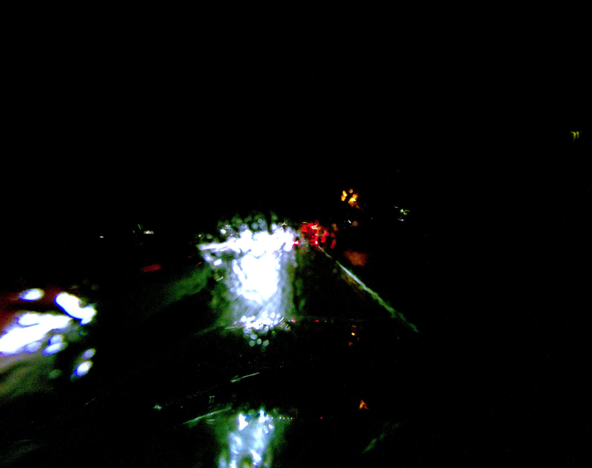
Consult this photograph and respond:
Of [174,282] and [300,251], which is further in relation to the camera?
[300,251]

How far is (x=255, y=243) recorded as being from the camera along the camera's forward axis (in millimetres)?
17861

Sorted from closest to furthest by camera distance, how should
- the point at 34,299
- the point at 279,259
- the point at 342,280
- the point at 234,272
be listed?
the point at 34,299, the point at 342,280, the point at 234,272, the point at 279,259

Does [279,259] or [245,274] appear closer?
[245,274]

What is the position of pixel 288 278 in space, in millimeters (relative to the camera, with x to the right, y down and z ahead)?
(-395, 1543, 7606)

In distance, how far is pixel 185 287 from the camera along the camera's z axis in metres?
4.22

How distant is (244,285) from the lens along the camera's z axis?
21.8 ft

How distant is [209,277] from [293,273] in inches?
145

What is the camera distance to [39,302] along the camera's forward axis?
7.53 feet

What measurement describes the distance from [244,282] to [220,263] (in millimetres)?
1423

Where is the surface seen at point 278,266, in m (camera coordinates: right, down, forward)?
(-0.99, 1.54, 10.35)

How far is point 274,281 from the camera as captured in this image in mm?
7313

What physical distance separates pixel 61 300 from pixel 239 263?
30.8 feet

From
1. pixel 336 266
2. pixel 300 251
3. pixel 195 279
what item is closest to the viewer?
pixel 195 279

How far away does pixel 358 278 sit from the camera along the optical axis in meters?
6.91

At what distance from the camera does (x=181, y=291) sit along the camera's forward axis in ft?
13.6

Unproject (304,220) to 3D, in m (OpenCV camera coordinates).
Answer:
(0.25, -0.75, 13.86)

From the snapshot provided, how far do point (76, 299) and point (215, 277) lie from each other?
10.4 ft

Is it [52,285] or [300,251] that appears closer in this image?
[52,285]

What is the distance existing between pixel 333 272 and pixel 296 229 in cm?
599

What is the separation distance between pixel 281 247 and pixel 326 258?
9.33ft

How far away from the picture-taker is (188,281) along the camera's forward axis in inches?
172

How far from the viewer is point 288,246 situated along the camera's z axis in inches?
545
